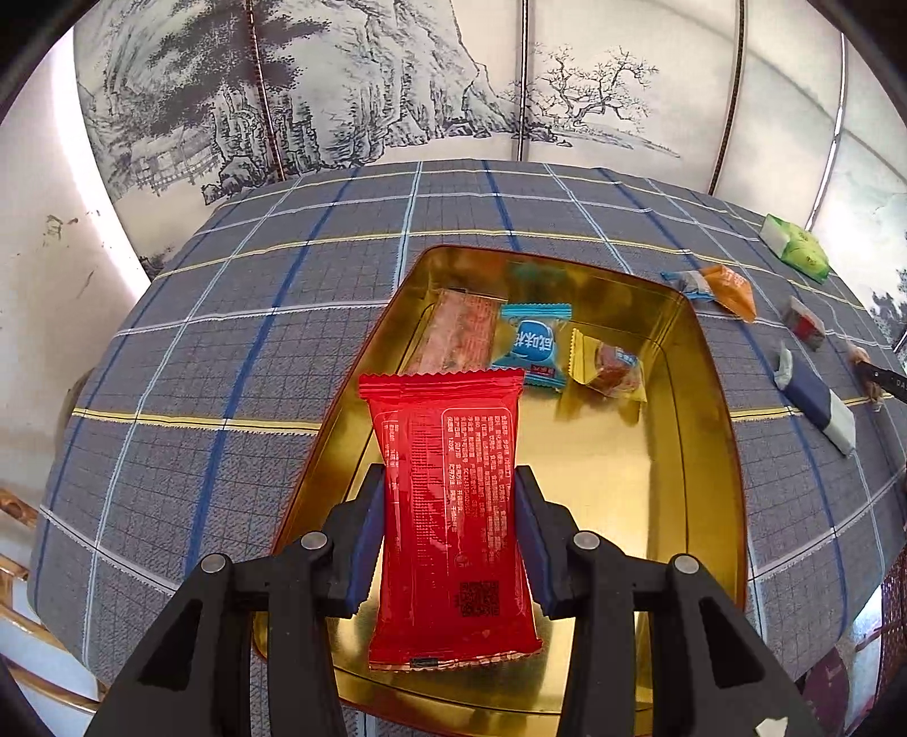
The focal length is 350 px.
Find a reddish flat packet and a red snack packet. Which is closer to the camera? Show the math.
Reddish flat packet: at (462, 331), depth: about 20.4 cm
Red snack packet: at (453, 509), depth: about 10.3 cm
Comparison: 10.3 < 20.4
Closer: red snack packet
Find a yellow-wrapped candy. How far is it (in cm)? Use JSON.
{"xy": [609, 368], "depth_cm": 18.2}
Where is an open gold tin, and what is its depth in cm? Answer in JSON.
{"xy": [703, 407], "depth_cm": 15.3}
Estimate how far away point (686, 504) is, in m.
0.149
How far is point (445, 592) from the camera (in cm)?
9.3
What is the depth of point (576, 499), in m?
0.162
